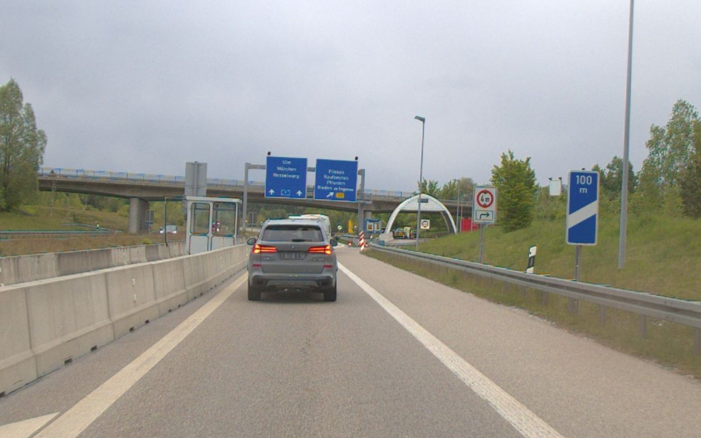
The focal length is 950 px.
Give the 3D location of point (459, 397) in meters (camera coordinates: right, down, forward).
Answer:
(1.02, 1.60, 8.95)

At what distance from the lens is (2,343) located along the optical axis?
28.3 feet

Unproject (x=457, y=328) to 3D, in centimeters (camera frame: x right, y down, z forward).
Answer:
(174, 170, 1549)

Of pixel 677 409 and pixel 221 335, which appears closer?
pixel 677 409

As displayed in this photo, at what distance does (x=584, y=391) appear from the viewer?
31.1 ft

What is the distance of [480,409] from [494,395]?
752mm

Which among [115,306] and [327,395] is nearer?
[327,395]

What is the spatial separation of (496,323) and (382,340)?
3.71 metres

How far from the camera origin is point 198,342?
12.9m

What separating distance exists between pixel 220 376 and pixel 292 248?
10000 millimetres

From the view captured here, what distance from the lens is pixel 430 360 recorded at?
455 inches

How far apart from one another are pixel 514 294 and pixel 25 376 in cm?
1515

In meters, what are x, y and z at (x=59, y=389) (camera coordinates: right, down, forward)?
(-2.77, 1.55, 9.01)

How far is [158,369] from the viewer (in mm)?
10434

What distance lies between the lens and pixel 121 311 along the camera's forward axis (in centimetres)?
1365

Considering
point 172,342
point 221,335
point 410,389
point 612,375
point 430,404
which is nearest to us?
point 430,404

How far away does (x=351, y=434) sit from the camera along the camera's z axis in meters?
7.19

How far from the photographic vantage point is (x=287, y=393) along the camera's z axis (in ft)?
29.4

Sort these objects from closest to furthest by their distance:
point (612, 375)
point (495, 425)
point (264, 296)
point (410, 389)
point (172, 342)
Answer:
point (495, 425) → point (410, 389) → point (612, 375) → point (172, 342) → point (264, 296)

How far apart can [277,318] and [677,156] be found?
50095 mm

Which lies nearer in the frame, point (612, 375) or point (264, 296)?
point (612, 375)

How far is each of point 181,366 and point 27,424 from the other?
3.35 m

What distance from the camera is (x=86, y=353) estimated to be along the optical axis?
37.2 ft
